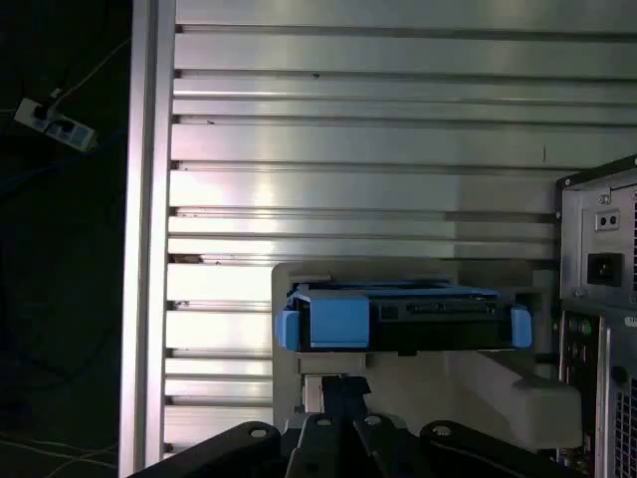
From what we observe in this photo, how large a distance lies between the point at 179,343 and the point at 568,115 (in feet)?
1.281

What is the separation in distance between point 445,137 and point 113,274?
1.072 m

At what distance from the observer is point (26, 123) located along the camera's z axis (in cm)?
113.9

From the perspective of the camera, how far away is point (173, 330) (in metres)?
0.334

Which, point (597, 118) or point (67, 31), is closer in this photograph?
point (597, 118)

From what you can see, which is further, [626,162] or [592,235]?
[592,235]

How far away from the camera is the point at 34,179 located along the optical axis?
3.732 ft

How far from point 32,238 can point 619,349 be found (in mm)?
1344

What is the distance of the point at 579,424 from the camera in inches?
7.35

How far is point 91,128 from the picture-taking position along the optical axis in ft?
3.770

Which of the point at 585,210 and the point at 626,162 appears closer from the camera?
the point at 626,162

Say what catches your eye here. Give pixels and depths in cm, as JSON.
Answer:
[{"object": "power strip", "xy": [55, 121], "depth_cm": 114.4}]

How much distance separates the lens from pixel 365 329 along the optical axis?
17.6 centimetres

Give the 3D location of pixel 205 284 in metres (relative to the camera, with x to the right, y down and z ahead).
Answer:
(-0.094, 0.035, 0.336)

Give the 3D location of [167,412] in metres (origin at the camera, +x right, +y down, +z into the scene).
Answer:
(-0.125, 0.143, 0.331)

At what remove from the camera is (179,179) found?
0.339 m

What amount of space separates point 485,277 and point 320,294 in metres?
0.190

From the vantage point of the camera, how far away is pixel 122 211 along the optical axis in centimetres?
114.3
